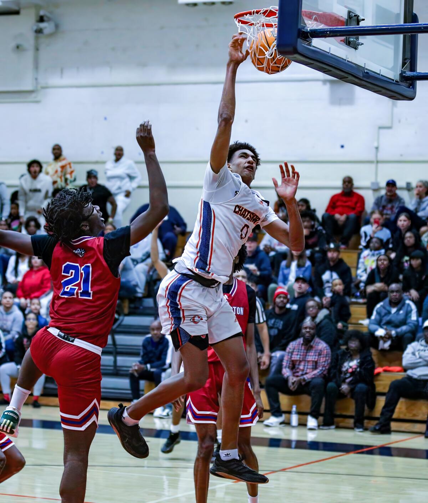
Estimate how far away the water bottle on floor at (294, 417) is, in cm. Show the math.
Edges: (294, 404), (294, 427)
Real size ≈ 32.7 cm
Size in pixels = 427 − 404 = 23 px
Focal length ≈ 760 px
Depth = focal length × real size / size in pixels = 760 × 32.7 / 23 = 1080.5 cm
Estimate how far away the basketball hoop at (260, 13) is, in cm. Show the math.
Edges: (234, 21), (277, 16)
Real size ≈ 30.0 cm
Size in pixels = √((277 − 234)² + (21 − 16)²) = 43 px
Depth = focal length × real size / size in pixels = 760 × 30.0 / 43 = 530.2 cm
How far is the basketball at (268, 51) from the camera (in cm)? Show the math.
Edges: (259, 32), (280, 72)
Real size ≈ 30.8 cm
Size in pixels = √((280 − 259)² + (72 − 32)²) = 45 px
Depth = focal length × real size / size in pixels = 760 × 30.8 / 45 = 520.2 cm
